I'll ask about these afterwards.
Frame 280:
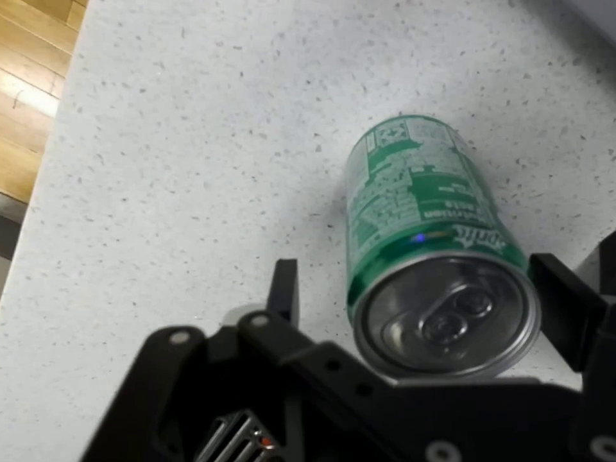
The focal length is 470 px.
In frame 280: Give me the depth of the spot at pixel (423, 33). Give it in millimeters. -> 185 millimetres
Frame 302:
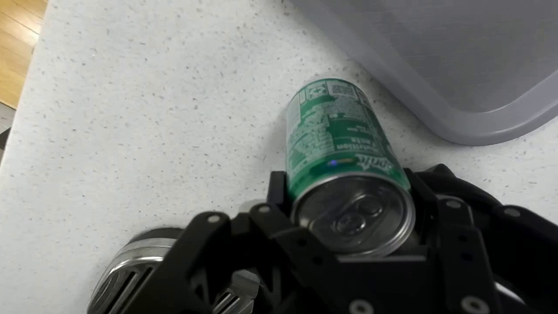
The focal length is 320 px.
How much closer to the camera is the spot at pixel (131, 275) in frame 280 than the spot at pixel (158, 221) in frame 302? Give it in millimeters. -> 47 millimetres
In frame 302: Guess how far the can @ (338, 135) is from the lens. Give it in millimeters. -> 150 millimetres
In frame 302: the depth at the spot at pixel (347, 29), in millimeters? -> 191 millimetres
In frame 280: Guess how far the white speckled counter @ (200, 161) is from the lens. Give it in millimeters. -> 226 millimetres
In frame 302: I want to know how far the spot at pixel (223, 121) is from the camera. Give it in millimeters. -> 250 millimetres
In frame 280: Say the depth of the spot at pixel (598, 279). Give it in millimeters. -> 250 millimetres
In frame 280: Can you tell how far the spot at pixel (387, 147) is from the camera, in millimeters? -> 178 millimetres
